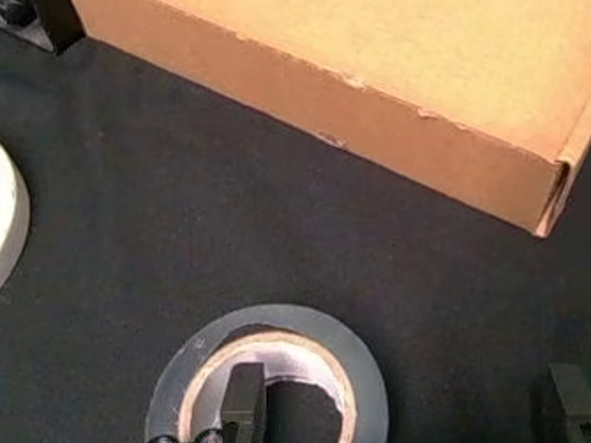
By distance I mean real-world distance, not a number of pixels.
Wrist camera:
Question: Estimate the distance that separates the spot at x=39, y=322 and the spot at x=76, y=371. A rough figure will do.
Answer: roughly 0.02 m

Question: I need the actual distance from the spot at x=586, y=126 to the spot at x=97, y=173, not the on-screen one. A rough figure will do.
Answer: roughly 0.16 m

Question: Locate the brown box and estimate the distance from the camera (m).
Answer: x=327, y=105, 0.23 m

